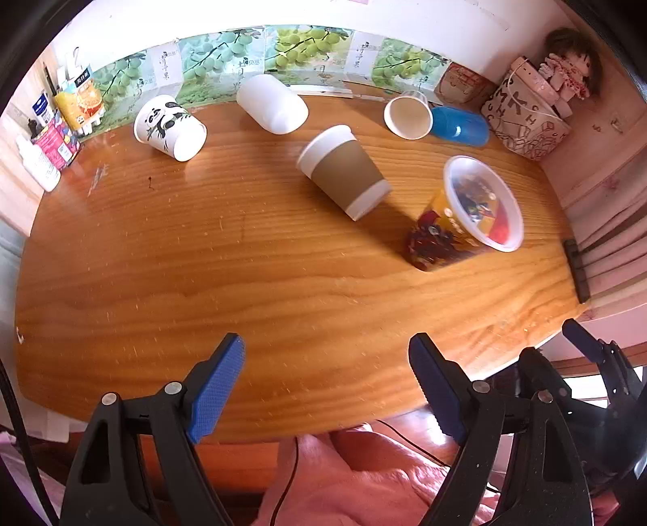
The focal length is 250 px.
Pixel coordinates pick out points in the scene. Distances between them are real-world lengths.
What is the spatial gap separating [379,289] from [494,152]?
0.431 m

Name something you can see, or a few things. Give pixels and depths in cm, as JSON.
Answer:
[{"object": "panda cup", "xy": [170, 128], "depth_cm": 20.8}, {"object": "white cup", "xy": [273, 103], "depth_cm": 24.8}, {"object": "printed cup", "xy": [465, 215], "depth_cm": 15.5}, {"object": "brown paper cup", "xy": [344, 174], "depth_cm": 22.1}]

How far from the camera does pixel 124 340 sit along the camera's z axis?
0.601 feet

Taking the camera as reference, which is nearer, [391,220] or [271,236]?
[271,236]

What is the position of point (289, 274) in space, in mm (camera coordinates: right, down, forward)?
(-33, 4, 236)

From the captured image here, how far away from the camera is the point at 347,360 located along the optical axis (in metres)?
0.219

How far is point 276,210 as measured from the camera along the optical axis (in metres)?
0.255

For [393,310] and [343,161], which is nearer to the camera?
[343,161]

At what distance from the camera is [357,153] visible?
0.726ft

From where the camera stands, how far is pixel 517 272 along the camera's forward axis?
296 millimetres

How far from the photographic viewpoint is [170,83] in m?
0.306

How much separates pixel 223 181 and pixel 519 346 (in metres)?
0.440

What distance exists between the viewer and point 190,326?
203 millimetres

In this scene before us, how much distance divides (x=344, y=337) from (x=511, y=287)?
0.261 meters

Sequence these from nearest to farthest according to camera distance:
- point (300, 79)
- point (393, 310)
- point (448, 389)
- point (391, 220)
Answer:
point (448, 389)
point (393, 310)
point (391, 220)
point (300, 79)

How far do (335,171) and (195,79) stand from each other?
0.374 metres

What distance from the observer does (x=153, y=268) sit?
0.696ft

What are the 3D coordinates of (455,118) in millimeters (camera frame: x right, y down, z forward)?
(218, -252, 314)
